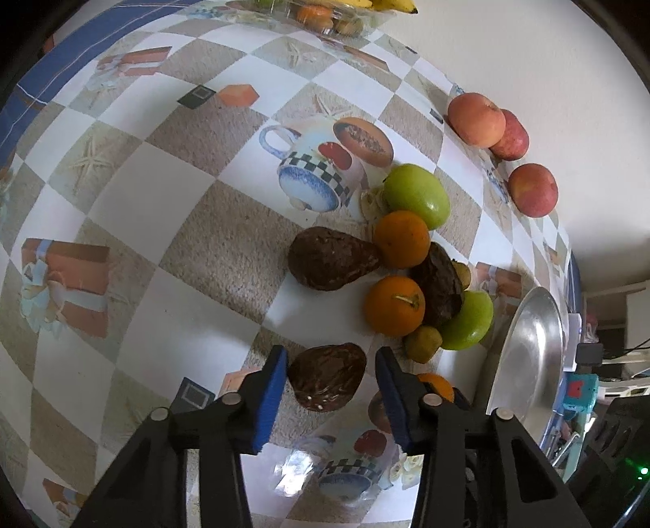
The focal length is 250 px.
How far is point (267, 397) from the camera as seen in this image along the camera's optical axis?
0.082 metres

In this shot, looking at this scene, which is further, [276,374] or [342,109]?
[342,109]

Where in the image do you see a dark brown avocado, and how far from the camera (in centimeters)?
(327, 382), 10.9 centimeters

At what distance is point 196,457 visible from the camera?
0.335 feet

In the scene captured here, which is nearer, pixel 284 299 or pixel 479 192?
pixel 284 299

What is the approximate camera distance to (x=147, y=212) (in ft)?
0.351

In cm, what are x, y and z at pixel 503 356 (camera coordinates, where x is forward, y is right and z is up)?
(15.5, 13.6, -5.5)

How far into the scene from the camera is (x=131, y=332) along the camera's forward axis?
0.098 m

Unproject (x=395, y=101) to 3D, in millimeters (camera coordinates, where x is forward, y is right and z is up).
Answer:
(184, 63, 175)

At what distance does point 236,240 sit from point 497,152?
343mm

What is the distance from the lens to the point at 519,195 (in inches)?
9.24

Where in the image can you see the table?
(121, 195)

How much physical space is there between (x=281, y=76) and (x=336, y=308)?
0.185 metres

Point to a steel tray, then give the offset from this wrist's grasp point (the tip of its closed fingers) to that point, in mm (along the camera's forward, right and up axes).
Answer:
(528, 358), offset (99, 249, -56)

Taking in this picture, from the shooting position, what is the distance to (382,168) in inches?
6.60

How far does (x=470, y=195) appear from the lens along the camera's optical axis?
7.85 inches

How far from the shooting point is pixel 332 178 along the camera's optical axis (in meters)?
0.152

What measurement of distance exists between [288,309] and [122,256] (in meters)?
0.099

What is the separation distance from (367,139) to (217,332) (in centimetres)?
16.8

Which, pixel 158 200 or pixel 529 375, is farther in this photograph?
pixel 529 375
